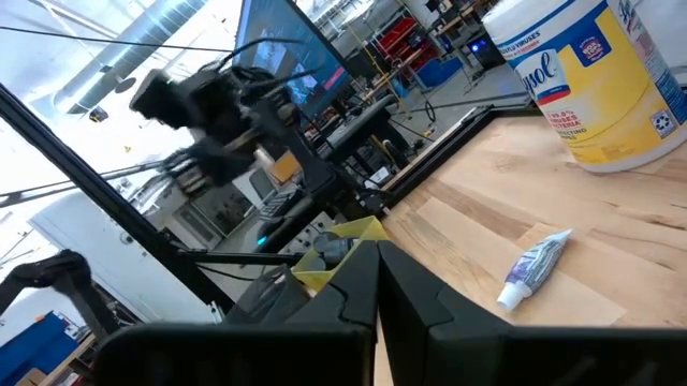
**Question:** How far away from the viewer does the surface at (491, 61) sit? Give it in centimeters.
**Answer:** around 523.7 centimeters

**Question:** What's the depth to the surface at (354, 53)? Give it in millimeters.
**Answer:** around 5073 millimeters

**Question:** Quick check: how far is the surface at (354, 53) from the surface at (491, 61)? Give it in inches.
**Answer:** around 81.8 inches

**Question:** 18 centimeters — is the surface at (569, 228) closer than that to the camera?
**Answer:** no

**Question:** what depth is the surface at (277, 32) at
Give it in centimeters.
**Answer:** around 113.4 centimeters

